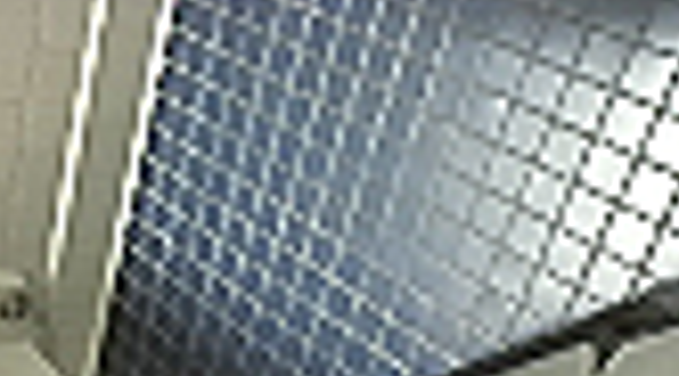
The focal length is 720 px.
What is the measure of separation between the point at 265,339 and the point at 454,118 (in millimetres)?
452

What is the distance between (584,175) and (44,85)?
766 mm

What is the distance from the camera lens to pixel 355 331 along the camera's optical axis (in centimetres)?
95.6

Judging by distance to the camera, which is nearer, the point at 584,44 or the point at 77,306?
the point at 584,44

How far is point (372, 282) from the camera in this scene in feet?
3.07

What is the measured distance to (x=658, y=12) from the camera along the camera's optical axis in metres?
0.68

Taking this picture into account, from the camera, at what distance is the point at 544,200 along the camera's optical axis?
770mm

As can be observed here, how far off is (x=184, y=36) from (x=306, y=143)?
28.9cm

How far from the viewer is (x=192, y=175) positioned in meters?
1.15

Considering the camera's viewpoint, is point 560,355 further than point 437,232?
No

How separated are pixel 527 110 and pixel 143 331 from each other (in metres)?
0.79

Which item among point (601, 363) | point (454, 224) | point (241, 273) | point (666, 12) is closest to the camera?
point (601, 363)

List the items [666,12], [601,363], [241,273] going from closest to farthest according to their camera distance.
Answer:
[601,363]
[666,12]
[241,273]

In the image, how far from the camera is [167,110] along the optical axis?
1.18 metres

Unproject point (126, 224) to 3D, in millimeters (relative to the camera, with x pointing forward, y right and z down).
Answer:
(1270, -352, 66)

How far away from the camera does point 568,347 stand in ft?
1.74

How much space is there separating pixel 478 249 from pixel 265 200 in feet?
1.16

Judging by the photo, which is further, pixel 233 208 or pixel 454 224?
pixel 233 208

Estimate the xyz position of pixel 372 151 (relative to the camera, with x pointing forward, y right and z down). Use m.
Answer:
(0.927, 0.044, -0.046)

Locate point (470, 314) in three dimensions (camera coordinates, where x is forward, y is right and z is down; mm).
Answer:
(837, 157, 152)

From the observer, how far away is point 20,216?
114.8 centimetres

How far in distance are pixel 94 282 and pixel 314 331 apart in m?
0.48

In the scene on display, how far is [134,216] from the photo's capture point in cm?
125.3
